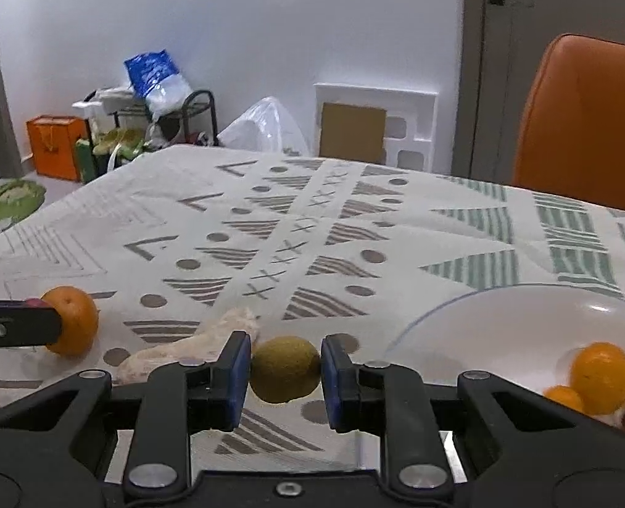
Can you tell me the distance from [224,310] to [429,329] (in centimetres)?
12.7

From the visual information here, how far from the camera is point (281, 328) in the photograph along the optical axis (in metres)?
0.267

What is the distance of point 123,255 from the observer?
34.3 centimetres

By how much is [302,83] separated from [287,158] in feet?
4.290

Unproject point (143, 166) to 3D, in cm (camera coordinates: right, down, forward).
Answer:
(-19.8, -10.2, 51.0)

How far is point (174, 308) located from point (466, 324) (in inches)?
6.92

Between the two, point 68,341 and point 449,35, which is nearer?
point 68,341

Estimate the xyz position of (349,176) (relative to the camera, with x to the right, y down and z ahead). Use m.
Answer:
(0.038, -0.077, 0.459)

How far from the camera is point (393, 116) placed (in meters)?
1.605

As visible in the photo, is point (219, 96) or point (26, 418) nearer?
point (26, 418)

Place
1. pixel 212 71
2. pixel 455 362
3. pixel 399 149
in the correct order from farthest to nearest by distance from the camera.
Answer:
pixel 212 71 → pixel 399 149 → pixel 455 362

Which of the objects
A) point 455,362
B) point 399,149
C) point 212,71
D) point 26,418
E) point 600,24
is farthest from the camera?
point 212,71

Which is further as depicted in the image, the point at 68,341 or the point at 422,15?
the point at 422,15

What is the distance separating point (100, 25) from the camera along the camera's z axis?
6.121ft

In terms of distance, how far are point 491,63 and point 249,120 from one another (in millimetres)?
889

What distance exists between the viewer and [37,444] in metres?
0.058

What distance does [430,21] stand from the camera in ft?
4.626

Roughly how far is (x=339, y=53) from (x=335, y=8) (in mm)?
173

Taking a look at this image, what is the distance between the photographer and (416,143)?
1615 mm

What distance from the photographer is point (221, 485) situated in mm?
56

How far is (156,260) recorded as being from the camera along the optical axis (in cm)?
33.2

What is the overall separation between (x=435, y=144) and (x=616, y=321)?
1.489 metres

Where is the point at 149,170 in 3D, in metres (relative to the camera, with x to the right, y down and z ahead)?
(-0.187, -0.095, 0.499)
